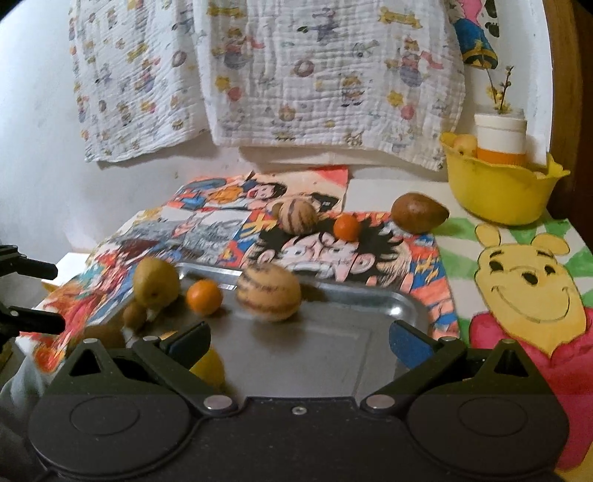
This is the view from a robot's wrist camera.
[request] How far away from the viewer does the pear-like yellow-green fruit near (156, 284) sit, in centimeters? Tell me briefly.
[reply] Its depth is about 24.2 cm.
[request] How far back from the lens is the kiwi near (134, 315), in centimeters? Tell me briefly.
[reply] 23.9 cm.
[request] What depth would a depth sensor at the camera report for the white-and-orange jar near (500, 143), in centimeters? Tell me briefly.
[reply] 27.6 cm from the camera.
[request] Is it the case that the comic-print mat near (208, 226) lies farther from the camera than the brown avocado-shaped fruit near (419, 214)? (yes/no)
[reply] Yes.
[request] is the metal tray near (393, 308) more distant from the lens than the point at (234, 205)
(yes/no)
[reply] No.
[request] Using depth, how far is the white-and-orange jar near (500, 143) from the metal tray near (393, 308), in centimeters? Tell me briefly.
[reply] Somewhere around 27.6 cm.
